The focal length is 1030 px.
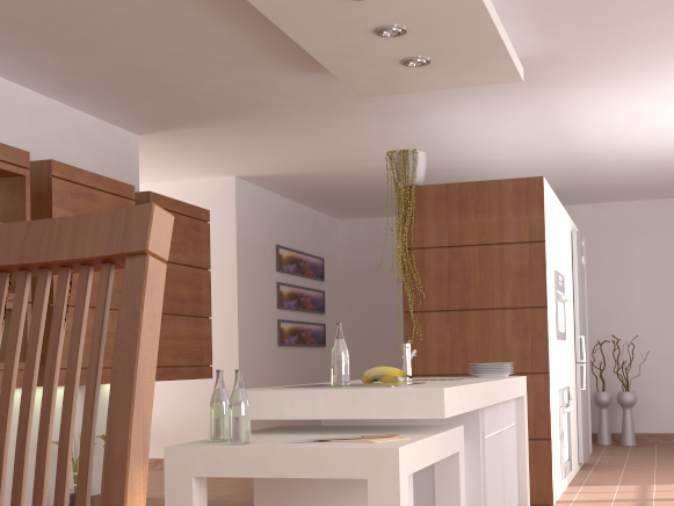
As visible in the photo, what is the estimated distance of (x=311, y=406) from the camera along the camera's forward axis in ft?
11.4

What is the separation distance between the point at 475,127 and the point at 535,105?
0.65m

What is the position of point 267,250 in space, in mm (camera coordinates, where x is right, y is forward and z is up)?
(-639, 9455, 23)

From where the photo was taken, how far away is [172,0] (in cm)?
461

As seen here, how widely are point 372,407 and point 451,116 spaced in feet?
12.5

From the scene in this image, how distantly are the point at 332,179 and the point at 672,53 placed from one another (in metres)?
3.96

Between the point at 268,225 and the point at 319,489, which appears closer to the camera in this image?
the point at 319,489

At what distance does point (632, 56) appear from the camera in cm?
562

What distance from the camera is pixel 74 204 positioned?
5667 millimetres

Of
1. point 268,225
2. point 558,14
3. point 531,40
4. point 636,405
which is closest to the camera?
point 558,14

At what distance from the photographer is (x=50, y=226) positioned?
1161 millimetres

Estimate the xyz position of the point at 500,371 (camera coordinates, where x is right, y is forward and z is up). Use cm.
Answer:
(83, 517, -60)

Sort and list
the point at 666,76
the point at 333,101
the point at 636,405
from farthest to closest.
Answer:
the point at 636,405 > the point at 333,101 > the point at 666,76

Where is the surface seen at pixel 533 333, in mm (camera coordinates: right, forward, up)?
(1194, 6251, -492)

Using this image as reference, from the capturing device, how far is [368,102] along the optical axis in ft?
21.2

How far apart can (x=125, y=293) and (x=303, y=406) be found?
2.46m

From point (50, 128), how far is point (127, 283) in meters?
5.35

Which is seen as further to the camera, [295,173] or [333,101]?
[295,173]

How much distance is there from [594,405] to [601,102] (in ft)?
16.0

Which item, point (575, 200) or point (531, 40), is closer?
point (531, 40)

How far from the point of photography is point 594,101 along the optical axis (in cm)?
657

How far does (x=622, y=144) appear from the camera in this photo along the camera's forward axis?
7.89 meters

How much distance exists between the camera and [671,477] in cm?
741
